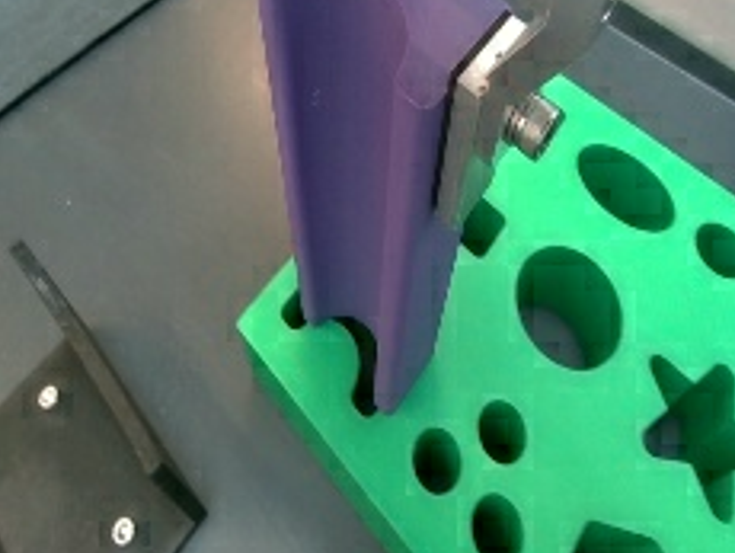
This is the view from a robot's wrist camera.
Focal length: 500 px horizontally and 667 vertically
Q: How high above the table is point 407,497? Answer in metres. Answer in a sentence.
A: It's 0.050 m up.
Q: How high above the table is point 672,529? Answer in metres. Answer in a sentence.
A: It's 0.050 m up.
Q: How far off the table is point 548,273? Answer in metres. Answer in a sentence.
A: It's 0.030 m up.
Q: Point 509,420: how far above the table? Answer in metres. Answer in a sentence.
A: It's 0.040 m up.
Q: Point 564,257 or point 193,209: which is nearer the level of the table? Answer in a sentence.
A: It's point 193,209.
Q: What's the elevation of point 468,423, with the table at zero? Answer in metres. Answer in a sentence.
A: It's 0.050 m up.
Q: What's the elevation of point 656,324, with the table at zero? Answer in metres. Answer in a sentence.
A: Its height is 0.050 m.
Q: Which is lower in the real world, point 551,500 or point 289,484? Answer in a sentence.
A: It's point 289,484.
